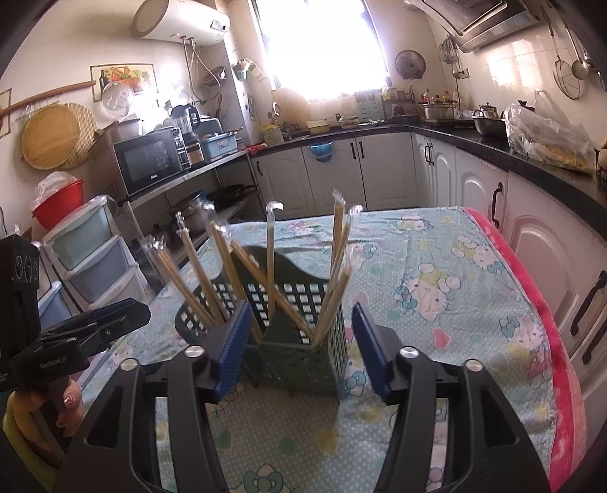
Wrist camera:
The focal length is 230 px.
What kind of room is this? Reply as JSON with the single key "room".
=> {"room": "kitchen"}
distance from camera to pixel (258, 128) (meters)?
=> 2.09 meters.
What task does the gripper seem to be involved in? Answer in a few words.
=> handling wrapped sticks in a basket
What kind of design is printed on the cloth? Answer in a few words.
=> cartoon characters, hearts and small dots
